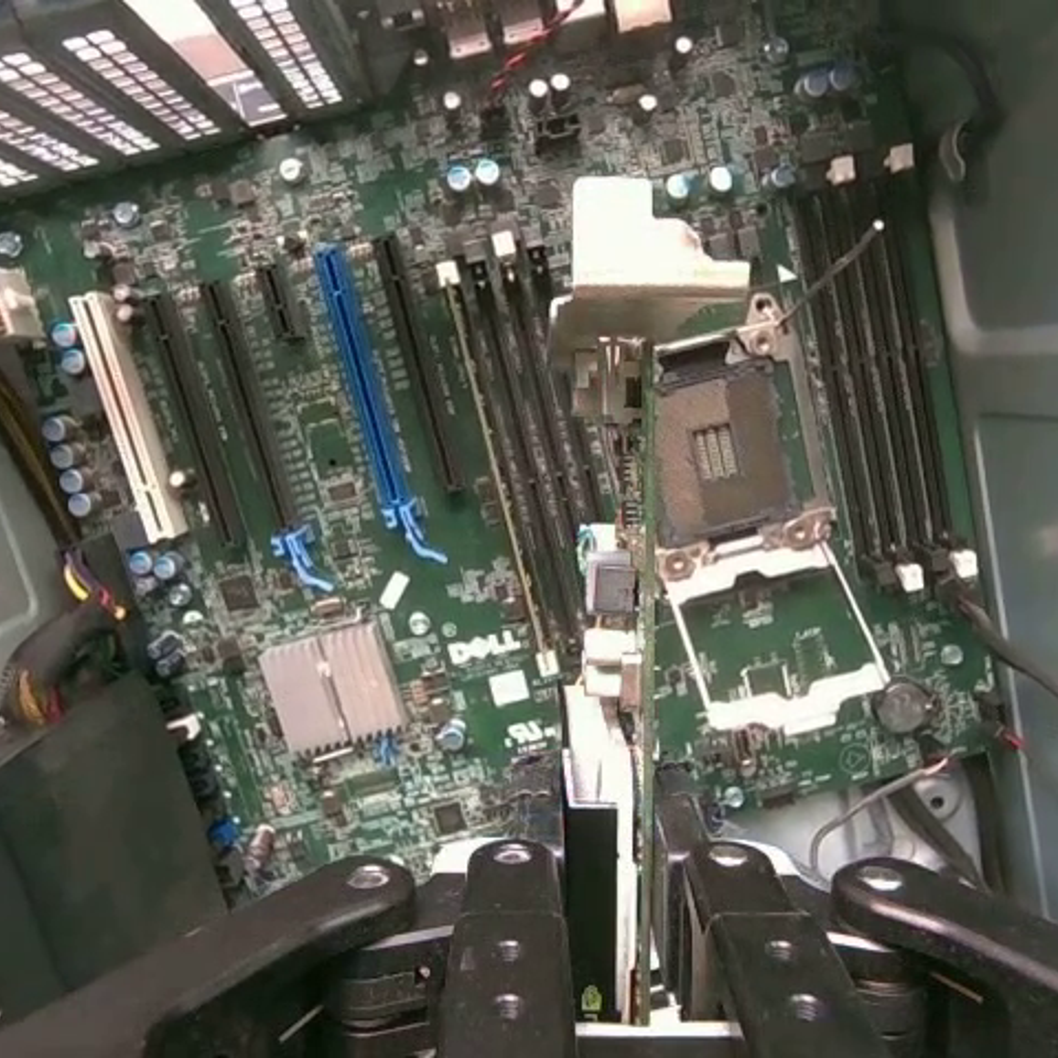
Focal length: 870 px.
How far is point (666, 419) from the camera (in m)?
0.312
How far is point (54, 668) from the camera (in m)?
0.254
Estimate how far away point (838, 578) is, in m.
0.328
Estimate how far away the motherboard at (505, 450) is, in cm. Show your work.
True span ≈ 30.7 cm
Edge pixels: (114, 538), (943, 353)
Span in the image = √((943 - 114)² + (538 - 353)²) = 849 px
Depth = focal length × true span / span in the image = 870 × 30.7 / 849 = 31.5 cm
